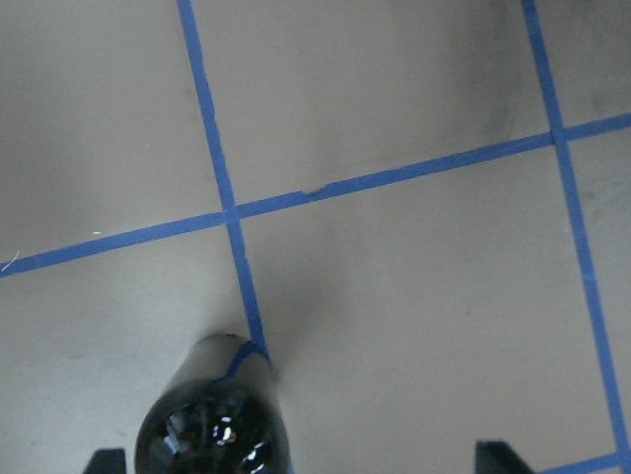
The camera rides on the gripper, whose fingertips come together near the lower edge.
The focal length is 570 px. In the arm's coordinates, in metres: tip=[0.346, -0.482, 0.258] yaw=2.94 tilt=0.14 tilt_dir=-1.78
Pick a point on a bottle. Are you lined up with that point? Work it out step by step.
Bottle: pixel (211, 451)
Where the gripper would land: (272, 344)
Error right in the picture ≈ -0.031 m
Error up in the picture ≈ -0.023 m
Picture right, in the arm's axes = (cos(yaw), sin(yaw)) = (cos(2.94), sin(2.94)) = (-0.980, 0.200)
Picture up, in the arm's axes = (-sin(yaw), cos(yaw)) = (-0.200, -0.980)
Move = error right · picture right + error up · picture up = -0.031 · (-0.980, 0.200) + (-0.023) · (-0.200, -0.980) = (0.035, 0.016) m
Target = tip + move = (0.346, -0.482) + (0.035, 0.016) = (0.381, -0.466) m
Length of the move = √(0.035² + 0.016²) = 0.038 m
Lined up (within 0.02 m)? 0.038 ≥ 0.02, so no
